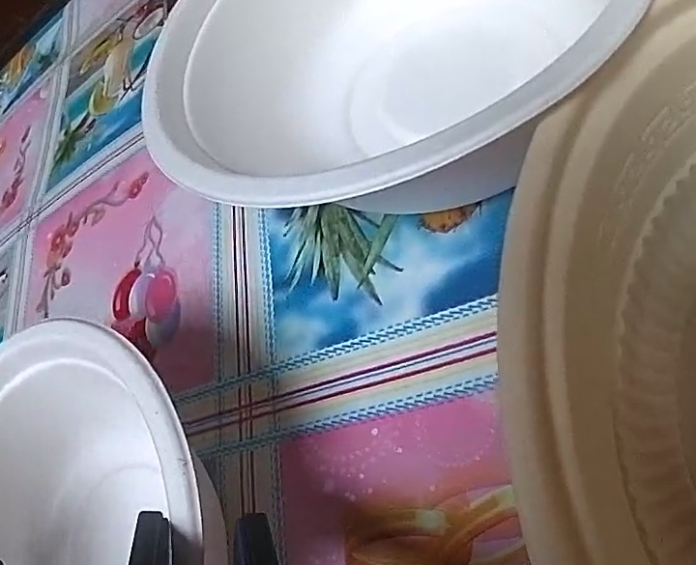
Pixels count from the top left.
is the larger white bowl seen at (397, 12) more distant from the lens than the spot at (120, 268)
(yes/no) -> No
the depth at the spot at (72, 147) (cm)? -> The spot at (72, 147) sits about 30.3 cm away.
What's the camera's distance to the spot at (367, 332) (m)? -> I'd estimate 0.157 m.
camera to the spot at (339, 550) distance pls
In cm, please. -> Looks like 13.4 cm.
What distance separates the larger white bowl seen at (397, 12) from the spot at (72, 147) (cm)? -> roughly 20.2 cm
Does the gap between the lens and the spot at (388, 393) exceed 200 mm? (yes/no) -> No
